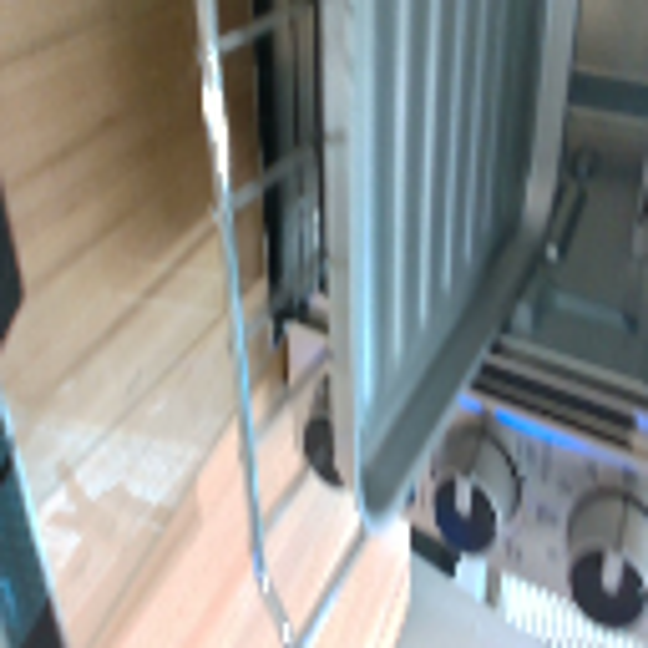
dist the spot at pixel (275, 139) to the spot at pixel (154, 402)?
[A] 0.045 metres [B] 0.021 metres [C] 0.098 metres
[C]

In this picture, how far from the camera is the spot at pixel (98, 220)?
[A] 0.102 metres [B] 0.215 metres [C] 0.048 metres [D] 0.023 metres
[B]

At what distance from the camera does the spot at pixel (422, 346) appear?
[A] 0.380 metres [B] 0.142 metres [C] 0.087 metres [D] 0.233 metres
[D]

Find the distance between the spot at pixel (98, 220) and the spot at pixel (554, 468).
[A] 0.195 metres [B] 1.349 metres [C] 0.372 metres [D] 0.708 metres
[A]

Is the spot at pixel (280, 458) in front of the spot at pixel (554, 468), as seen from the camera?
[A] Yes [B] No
[B]

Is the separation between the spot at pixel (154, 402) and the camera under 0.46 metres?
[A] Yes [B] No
[A]

